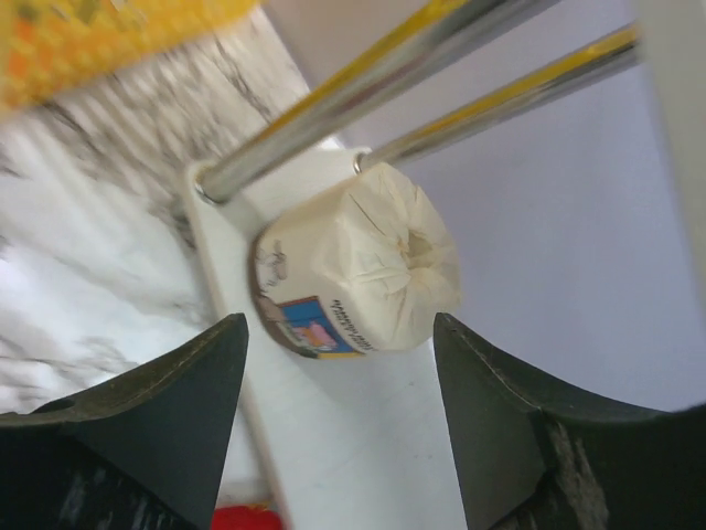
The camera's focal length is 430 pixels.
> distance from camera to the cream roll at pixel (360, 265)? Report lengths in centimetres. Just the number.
24.6
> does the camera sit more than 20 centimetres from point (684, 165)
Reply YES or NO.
NO.
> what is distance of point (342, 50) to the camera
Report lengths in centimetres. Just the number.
44.1
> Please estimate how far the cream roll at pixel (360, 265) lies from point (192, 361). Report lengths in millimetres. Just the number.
153
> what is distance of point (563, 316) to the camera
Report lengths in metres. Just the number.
0.492
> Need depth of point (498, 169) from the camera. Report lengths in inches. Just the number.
16.9
